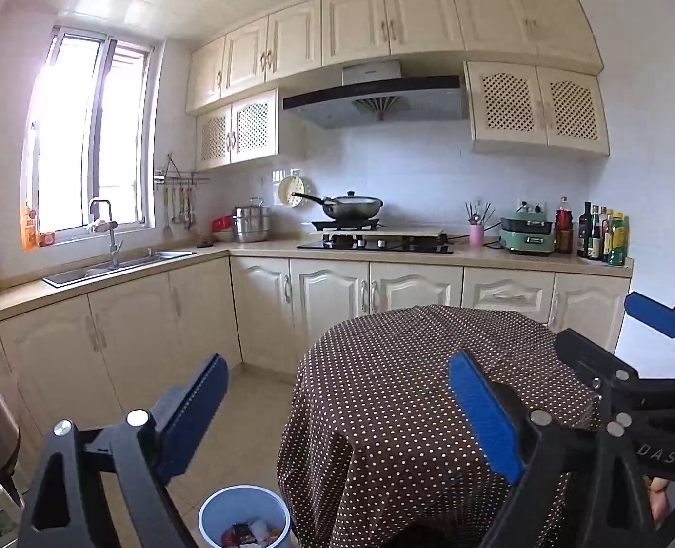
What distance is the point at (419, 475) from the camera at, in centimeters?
around 29.5 centimeters
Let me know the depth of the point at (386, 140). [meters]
around 1.675 meters
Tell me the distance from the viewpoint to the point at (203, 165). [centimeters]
around 191.2 centimeters
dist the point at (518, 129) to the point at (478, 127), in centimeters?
around 20.5 centimeters
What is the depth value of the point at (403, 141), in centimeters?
around 163.5 centimeters
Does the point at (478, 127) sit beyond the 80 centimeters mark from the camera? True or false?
true
